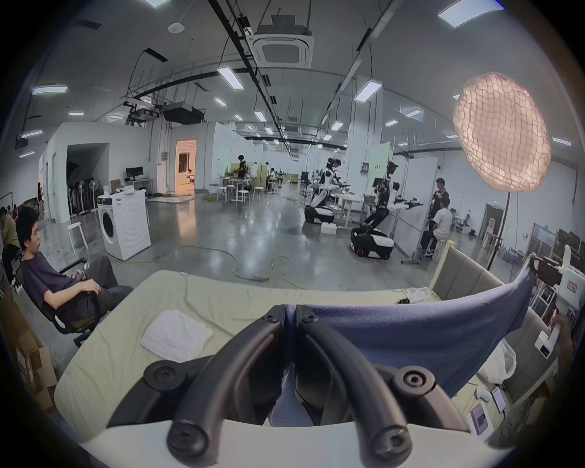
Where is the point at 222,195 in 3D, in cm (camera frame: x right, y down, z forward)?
(-248.0, -139.5, 569.6)

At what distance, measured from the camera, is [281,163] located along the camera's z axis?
6508mm

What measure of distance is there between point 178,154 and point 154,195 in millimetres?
1949

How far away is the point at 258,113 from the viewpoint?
18.673ft

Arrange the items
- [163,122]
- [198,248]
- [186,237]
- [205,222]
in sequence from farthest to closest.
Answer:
[163,122]
[205,222]
[186,237]
[198,248]

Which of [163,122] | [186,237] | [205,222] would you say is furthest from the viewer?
[163,122]

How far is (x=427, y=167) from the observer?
2.110m

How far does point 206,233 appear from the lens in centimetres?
282.9

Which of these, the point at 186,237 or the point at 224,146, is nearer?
the point at 186,237

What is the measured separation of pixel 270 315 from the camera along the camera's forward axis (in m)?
0.093

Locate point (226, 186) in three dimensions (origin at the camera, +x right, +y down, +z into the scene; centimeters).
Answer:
(-232.7, -170.2, 561.9)

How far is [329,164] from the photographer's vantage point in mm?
3638

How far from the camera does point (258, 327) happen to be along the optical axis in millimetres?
81

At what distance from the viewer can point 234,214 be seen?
406.0cm

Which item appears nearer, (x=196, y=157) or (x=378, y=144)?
(x=378, y=144)

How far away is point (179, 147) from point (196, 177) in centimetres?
158.3

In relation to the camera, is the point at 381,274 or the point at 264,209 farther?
the point at 264,209

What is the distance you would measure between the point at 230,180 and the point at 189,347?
5.937 m

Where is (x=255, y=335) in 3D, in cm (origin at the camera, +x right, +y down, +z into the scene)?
(-1.8, 4.9, 7.4)

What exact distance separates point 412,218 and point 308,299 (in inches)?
107.68

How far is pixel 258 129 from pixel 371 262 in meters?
6.795

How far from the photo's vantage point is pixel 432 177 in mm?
1987

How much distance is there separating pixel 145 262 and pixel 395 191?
3546 millimetres
